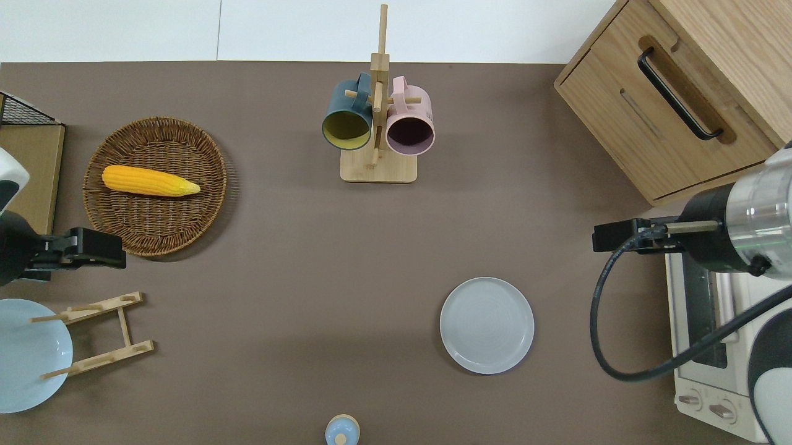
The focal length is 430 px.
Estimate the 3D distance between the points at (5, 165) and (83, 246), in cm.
10.6
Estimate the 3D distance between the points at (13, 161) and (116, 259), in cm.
14.2
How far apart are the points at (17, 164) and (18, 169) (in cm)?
0.6
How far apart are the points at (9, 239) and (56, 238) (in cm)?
4.6
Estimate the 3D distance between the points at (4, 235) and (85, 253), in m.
0.061
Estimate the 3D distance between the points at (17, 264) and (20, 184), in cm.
8.4
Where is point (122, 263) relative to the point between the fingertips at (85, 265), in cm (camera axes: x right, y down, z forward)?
4.9, -0.3, -0.9
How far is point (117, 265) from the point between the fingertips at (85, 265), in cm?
5.0
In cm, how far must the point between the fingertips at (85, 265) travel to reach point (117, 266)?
5.0
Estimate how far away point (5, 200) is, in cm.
33.6
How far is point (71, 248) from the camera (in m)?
0.407
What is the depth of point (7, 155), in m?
0.336
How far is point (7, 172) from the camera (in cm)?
32.6
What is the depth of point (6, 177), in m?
0.327
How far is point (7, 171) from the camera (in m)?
0.326
